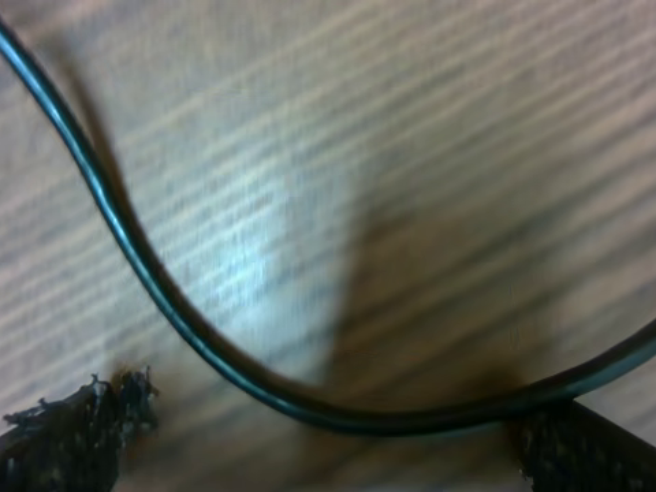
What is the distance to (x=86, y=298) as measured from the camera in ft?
0.331

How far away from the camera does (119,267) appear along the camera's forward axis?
0.332 ft

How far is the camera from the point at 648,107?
10.0cm

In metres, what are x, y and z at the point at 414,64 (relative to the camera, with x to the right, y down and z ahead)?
(0.020, -0.042, 0.101)

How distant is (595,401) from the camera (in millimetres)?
98

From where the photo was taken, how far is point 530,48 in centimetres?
10.1

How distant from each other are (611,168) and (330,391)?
8.1 cm

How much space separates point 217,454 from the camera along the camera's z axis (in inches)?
3.92

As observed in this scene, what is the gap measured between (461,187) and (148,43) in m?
0.080

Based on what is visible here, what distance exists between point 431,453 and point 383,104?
3.12 inches

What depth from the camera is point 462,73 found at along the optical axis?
0.331ft

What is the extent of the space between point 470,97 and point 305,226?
0.048 metres

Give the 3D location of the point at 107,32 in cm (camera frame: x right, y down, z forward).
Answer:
(-5.2, -5.0, 10.3)

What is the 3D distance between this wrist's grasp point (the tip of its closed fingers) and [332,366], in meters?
0.009

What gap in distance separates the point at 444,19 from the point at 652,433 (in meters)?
0.105

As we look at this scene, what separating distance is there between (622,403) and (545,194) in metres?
0.050

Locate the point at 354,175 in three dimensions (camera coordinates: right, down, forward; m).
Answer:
(0.006, -0.016, 0.101)

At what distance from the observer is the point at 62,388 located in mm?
100

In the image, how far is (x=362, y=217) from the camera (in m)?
0.101

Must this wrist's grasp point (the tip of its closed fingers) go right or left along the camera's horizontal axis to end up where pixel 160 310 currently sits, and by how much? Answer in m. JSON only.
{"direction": "left", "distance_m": 0.038}

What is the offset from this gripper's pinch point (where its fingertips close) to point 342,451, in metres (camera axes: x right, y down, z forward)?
(0.003, 0.012, 0.004)

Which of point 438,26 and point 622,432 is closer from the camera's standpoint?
point 622,432

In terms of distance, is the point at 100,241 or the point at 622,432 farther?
the point at 100,241
